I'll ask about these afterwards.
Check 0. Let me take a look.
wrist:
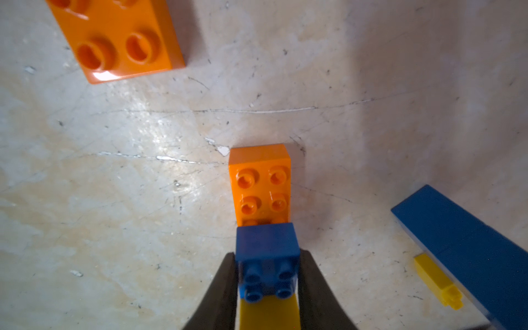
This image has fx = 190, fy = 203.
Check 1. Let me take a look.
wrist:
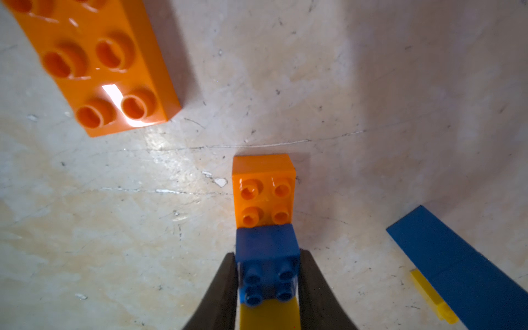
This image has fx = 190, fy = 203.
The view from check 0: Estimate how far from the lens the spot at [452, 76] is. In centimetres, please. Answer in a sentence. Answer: The depth of the spot at [452, 76] is 10.7 cm.
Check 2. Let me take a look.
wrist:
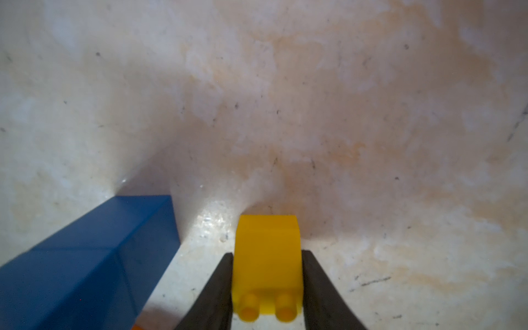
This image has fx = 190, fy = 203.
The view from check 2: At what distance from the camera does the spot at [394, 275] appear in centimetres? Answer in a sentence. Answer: The picture puts the spot at [394, 275] at a depth of 11.6 cm.
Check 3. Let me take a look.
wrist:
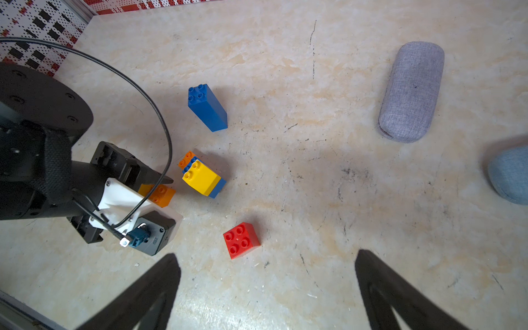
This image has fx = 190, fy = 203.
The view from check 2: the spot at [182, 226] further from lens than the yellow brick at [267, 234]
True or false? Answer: true
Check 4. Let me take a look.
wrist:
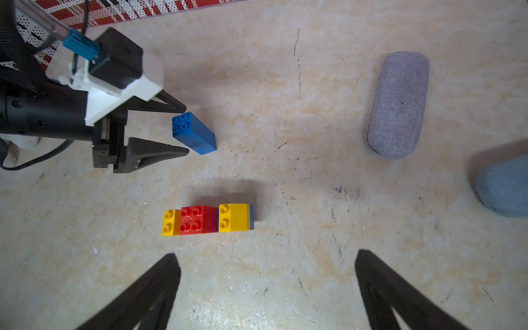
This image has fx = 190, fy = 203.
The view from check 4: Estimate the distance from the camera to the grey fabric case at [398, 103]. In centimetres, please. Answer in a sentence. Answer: The camera sees the grey fabric case at [398, 103] at a depth of 25.7 cm.
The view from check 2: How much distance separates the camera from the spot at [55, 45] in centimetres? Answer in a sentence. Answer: Looking through the camera, the spot at [55, 45] is about 8.3 cm away.
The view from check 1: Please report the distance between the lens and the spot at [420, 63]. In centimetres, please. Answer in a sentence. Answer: The spot at [420, 63] has a depth from the camera of 9.6 cm.
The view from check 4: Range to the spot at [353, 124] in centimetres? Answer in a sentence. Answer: Relative to the camera, the spot at [353, 124] sits at a depth of 30.3 cm.
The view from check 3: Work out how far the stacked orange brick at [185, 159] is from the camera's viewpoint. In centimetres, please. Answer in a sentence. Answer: The distance from the camera to the stacked orange brick at [185, 159] is 32.1 cm.
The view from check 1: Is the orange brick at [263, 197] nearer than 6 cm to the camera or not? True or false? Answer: false
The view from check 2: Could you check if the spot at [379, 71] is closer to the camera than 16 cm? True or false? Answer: true
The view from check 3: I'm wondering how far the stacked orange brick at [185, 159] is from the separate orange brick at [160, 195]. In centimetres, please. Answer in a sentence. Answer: The segment joining the separate orange brick at [160, 195] and the stacked orange brick at [185, 159] has a length of 7.0 cm.
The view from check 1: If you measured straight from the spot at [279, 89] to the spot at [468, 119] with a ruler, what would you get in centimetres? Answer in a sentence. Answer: The distance separating the spot at [279, 89] and the spot at [468, 119] is roughly 12.0 cm.
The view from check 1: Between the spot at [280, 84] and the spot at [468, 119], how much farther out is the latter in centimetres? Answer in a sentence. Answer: The range offset of the spot at [468, 119] beyond the spot at [280, 84] is 2.2 cm.
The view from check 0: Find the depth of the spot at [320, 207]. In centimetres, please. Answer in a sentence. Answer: The range from the camera to the spot at [320, 207] is 13.7 cm.
